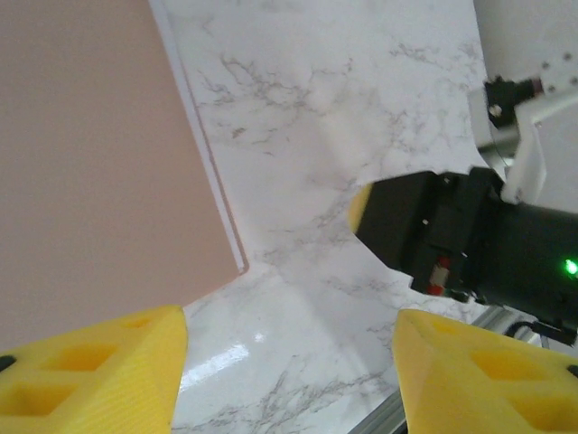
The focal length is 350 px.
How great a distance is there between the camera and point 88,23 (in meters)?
0.23

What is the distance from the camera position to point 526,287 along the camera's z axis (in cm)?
16.0

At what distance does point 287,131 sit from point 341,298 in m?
0.17

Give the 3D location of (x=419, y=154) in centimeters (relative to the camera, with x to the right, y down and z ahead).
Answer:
(15.8, -7.3, 42.2)

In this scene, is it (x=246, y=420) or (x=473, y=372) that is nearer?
(x=473, y=372)

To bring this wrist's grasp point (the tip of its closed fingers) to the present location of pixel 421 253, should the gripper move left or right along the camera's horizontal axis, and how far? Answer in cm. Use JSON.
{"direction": "right", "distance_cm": 6.7}

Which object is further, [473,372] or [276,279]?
[276,279]

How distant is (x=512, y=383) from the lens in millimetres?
58

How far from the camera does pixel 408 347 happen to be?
84 mm

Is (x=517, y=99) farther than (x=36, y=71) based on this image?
No

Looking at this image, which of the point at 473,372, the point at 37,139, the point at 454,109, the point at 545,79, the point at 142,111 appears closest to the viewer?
the point at 473,372

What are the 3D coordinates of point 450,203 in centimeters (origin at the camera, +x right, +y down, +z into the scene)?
(9.0, -0.6, 19.4)

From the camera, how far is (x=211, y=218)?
0.916 feet

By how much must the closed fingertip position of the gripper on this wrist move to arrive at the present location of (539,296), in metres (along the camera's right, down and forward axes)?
(0.112, 0.006, 0.062)

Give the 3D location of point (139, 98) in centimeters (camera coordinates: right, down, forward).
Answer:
(-10.6, -8.4, 25.2)

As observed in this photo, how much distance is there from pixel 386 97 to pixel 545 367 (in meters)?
0.37

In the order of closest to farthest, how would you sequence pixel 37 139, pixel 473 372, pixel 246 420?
pixel 473 372, pixel 37 139, pixel 246 420

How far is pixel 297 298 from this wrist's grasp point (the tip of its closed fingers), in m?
0.23

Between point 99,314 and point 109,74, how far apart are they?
0.536 feet

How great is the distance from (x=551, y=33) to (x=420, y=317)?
1.847 feet

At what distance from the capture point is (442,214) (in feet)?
0.56

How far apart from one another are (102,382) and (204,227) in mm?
222

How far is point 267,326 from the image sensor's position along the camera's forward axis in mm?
304

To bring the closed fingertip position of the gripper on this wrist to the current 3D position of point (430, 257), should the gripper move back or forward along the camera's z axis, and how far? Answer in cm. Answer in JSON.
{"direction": "forward", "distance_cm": 8.1}

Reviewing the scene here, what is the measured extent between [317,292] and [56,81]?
0.26 m

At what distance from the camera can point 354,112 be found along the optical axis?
365 mm

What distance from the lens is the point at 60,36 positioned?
0.743ft
